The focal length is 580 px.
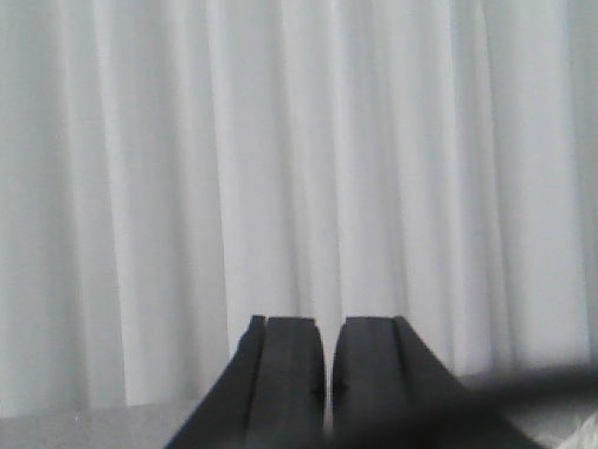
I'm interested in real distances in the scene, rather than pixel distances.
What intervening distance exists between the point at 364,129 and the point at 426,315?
0.260 m

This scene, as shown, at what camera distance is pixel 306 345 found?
0.338 feet

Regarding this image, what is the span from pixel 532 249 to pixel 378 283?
0.208 meters

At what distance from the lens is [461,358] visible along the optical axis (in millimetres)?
744

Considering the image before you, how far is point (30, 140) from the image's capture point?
75.0 centimetres

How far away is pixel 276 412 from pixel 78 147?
73.5 cm

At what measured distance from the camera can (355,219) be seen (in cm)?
72.6

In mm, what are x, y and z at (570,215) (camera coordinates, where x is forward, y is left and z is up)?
(729, -347, 12)

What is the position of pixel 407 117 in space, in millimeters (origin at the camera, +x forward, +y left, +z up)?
(736, -140, 137)

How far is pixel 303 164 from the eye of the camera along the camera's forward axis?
2.456ft

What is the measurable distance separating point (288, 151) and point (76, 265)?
31.3cm

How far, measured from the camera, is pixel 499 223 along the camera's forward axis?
777mm

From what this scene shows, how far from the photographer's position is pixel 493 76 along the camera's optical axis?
0.749 metres

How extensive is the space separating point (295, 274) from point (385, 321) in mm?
649

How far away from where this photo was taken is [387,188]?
75.3 centimetres

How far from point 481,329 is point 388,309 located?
0.406 feet

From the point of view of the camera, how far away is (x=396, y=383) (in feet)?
0.305

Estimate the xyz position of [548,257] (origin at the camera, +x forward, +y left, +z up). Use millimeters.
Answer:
(739, -324, -43)
